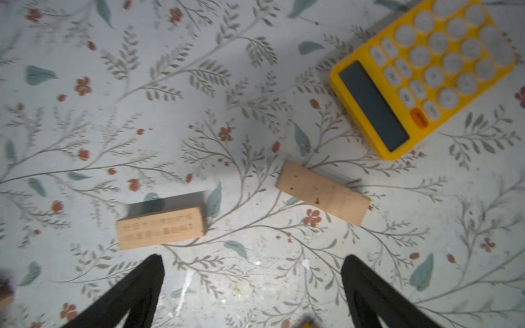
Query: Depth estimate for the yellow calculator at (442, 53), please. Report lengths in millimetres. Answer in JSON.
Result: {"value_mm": 150}
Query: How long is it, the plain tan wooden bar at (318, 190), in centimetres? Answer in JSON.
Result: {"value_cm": 7.6}
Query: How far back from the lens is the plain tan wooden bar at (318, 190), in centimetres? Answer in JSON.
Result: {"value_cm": 15.3}
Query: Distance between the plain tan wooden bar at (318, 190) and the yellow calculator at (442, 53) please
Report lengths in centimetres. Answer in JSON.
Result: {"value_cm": 14.5}
